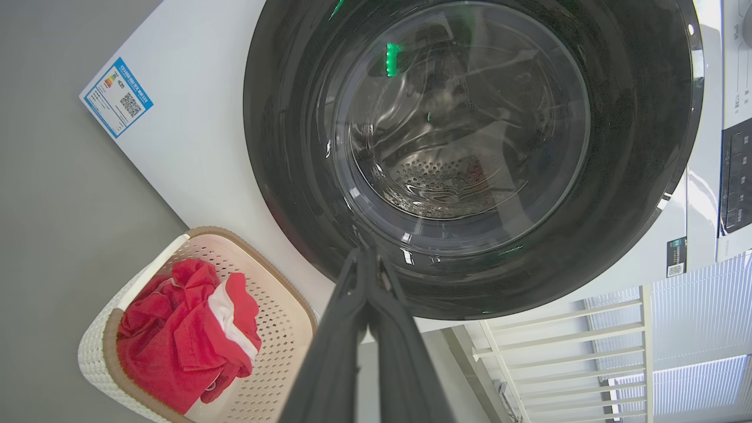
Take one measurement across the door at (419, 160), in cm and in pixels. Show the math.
True size ≈ 44.5 cm
Edges: (249, 160), (688, 160)
Size in pixels = 688 - 249 = 439 px
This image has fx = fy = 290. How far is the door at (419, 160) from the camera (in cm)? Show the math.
Distance = focal length · true size / size in pixels = 290 · 44.5 / 439 = 29.4 cm
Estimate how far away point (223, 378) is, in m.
0.36
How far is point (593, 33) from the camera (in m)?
0.24
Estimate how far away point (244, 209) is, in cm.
42.1
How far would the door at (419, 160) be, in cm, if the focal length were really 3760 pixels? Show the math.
Distance = focal length · true size / size in pixels = 3760 · 44.5 / 439 = 381.1 cm
